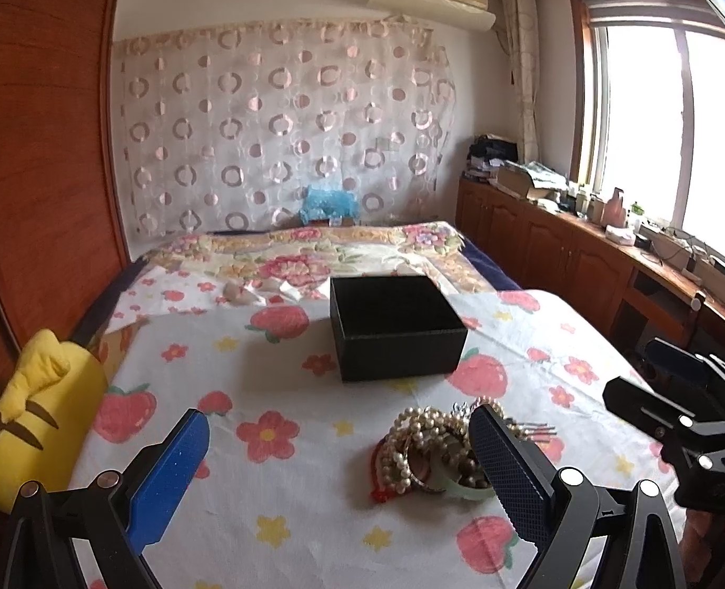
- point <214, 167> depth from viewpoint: 6.0 ft
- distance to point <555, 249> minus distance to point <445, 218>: -3.1 ft
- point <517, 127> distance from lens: 6.3 ft
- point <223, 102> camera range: 5.4 ft
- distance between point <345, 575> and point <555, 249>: 5.6 ft
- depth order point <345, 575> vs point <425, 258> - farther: Point <425, 258>
